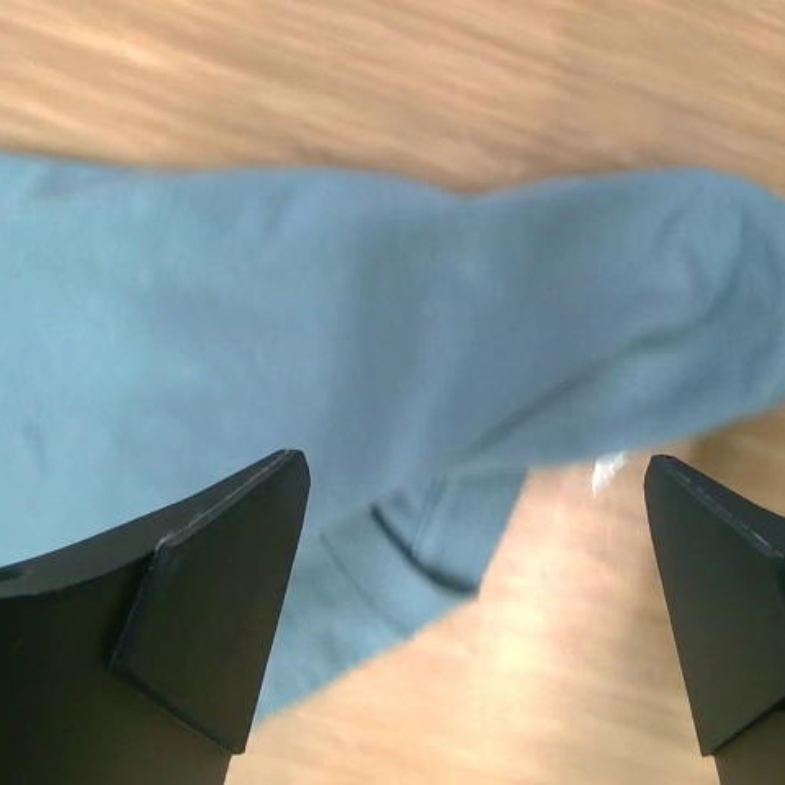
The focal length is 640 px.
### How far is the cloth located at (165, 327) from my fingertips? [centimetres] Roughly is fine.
around 14 cm

